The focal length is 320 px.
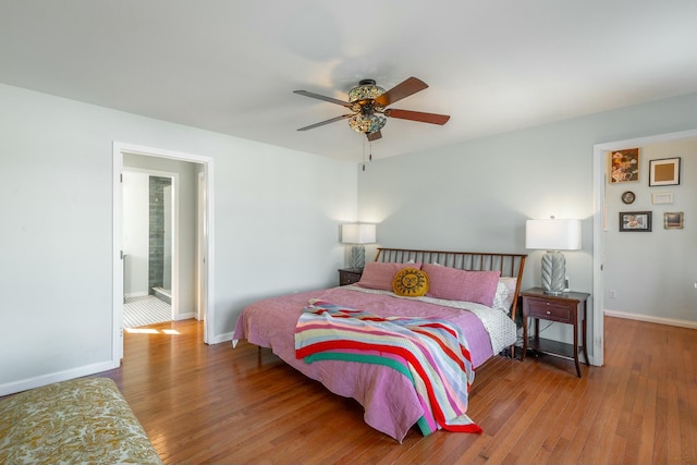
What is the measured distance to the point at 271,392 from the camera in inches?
106

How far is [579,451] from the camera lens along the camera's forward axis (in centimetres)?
195

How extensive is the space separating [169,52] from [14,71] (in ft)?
4.37

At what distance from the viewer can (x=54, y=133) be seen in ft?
9.52

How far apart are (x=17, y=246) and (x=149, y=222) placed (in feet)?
12.7

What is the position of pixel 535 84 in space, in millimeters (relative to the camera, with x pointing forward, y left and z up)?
(2604, -1497, 1187)

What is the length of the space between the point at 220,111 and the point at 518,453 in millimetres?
3630

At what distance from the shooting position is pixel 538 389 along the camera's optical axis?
2.73m

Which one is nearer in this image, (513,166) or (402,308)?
(402,308)

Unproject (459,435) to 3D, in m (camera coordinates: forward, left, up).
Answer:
(2.12, -0.72, -1.32)

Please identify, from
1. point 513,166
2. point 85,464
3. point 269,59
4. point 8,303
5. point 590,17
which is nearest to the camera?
point 85,464

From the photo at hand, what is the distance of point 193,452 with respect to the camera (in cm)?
197

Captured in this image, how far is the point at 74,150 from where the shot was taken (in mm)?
3000

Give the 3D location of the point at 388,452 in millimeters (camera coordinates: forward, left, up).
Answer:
(1957, -240, -1326)

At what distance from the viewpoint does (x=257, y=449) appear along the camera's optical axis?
1995 mm

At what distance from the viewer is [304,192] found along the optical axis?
4848mm

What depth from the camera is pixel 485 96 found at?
111 inches

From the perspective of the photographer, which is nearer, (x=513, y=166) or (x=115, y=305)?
(x=115, y=305)

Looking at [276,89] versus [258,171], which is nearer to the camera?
[276,89]

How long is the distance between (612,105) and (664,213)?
2696 mm

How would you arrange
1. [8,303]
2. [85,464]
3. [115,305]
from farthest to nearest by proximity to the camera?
[115,305] → [8,303] → [85,464]

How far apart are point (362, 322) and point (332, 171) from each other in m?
3.16

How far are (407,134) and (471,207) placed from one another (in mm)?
1255
